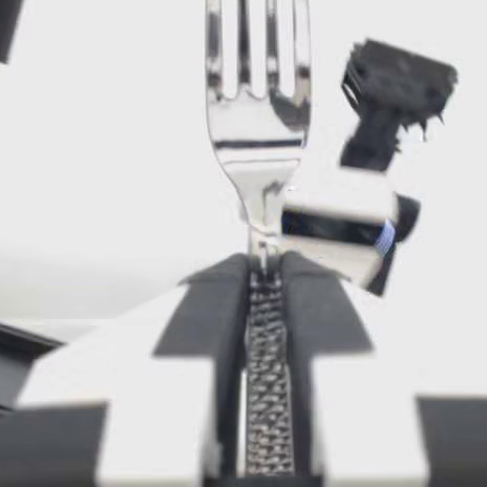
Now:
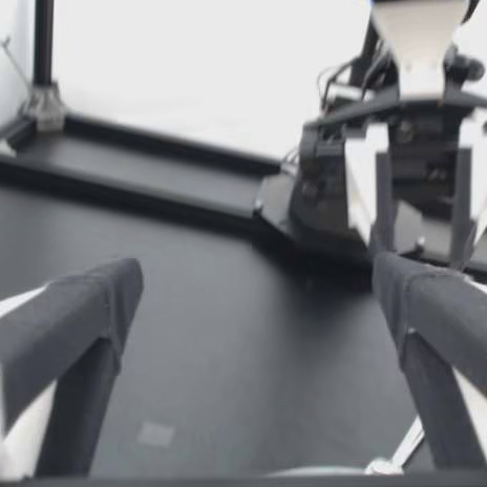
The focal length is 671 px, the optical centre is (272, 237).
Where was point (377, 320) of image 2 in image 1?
out of view
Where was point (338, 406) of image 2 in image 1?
out of view
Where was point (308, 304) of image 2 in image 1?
out of view
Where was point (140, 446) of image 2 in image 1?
out of view
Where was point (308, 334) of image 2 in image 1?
out of view
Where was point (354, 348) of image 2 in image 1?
out of view
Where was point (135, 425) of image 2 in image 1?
out of view
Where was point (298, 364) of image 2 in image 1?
out of view
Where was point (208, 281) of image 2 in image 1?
out of view
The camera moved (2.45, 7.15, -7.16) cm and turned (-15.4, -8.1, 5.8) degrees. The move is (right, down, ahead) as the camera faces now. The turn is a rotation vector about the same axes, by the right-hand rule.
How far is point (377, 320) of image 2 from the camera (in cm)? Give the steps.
Same point in image 1: out of view, so can't triangulate
Depth ≈ 64.0 cm
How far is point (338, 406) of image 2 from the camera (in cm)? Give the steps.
Same point in image 1: out of view, so can't triangulate
Depth ≈ 53.2 cm
